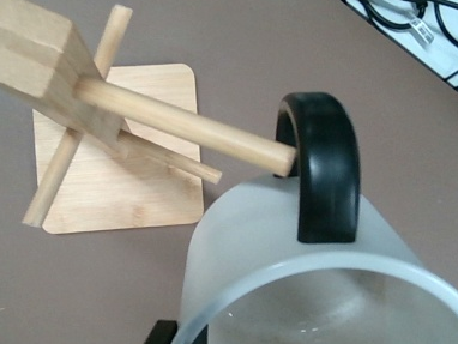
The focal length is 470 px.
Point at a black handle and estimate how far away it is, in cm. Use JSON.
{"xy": [323, 166], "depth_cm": 12.9}
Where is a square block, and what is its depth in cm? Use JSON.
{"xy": [29, 58], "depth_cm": 13.5}
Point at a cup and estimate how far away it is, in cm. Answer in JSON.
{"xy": [345, 339], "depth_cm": 20.3}
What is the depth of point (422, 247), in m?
0.501
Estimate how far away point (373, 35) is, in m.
0.493
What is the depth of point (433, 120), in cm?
50.1
